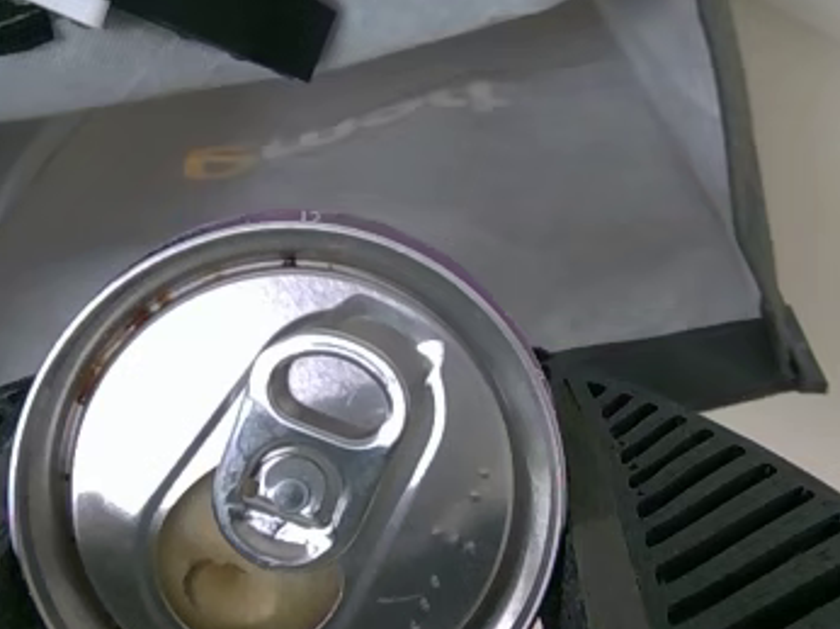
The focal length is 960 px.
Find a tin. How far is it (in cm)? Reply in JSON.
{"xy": [287, 467], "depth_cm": 9.2}
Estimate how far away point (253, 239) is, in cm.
9.4
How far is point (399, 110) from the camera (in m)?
0.495
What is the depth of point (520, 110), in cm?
46.8
